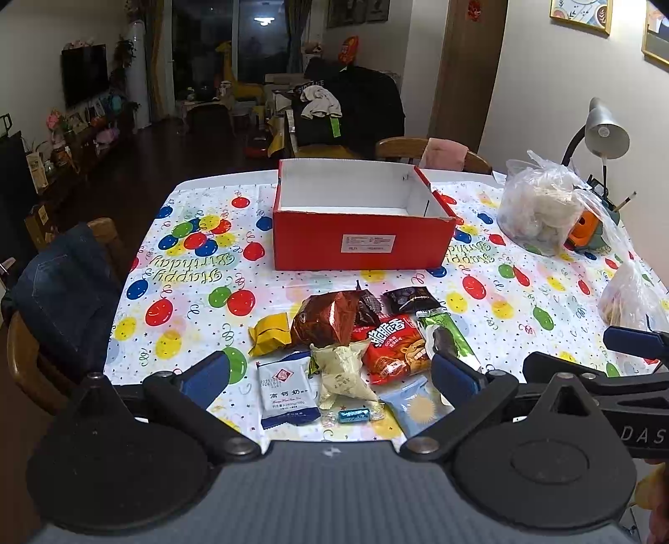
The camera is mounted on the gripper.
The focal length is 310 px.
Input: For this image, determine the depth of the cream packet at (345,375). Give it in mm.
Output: 316 mm.
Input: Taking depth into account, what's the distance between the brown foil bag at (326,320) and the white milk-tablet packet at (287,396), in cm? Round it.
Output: 10 cm.
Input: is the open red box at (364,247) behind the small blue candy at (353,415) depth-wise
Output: Yes.
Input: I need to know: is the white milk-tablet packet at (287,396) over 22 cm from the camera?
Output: Yes.
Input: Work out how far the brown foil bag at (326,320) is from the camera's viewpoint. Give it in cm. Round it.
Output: 35 cm.
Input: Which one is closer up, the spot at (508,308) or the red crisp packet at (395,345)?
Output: The red crisp packet at (395,345).
